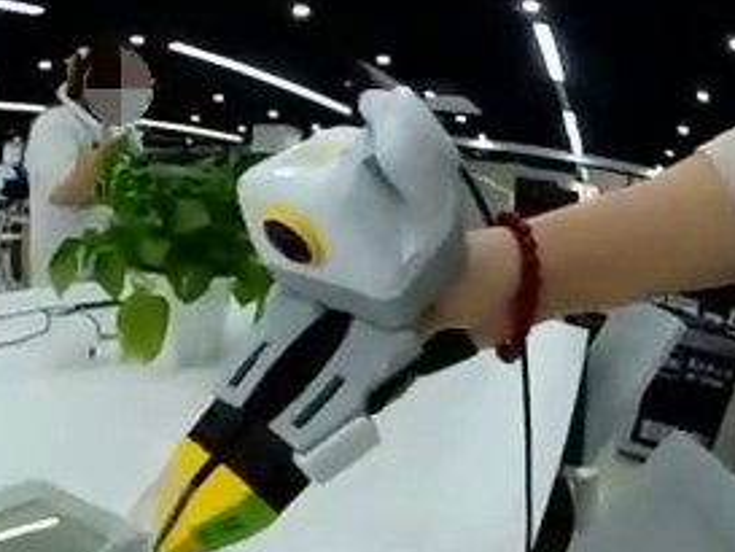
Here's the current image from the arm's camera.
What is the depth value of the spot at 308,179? approximately 7.8 inches
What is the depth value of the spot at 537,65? approximately 204.4 inches
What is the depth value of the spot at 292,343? approximately 9.5 inches
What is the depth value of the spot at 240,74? approximately 222.7 inches
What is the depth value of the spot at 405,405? approximately 28.1 inches
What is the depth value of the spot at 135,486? approximately 15.6 inches
